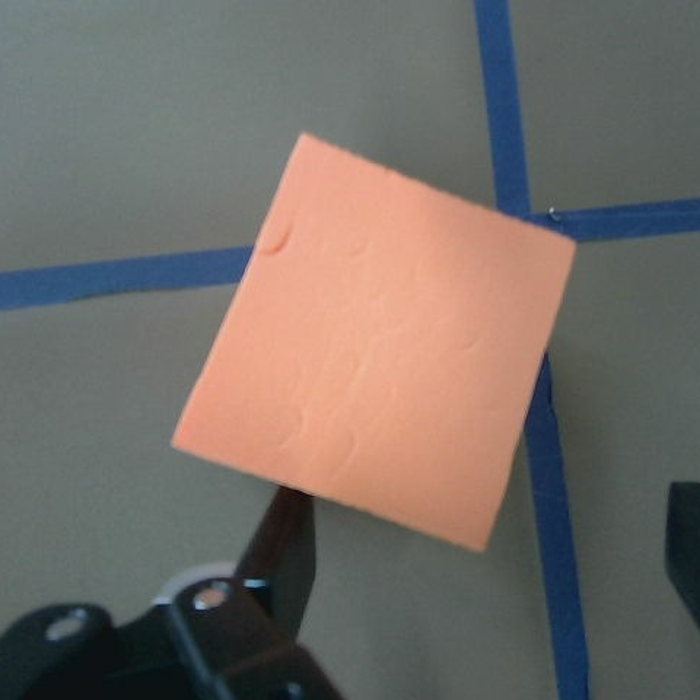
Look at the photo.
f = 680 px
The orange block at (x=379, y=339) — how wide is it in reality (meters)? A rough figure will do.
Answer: 0.06 meters
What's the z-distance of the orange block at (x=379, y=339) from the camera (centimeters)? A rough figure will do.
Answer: 13 centimeters
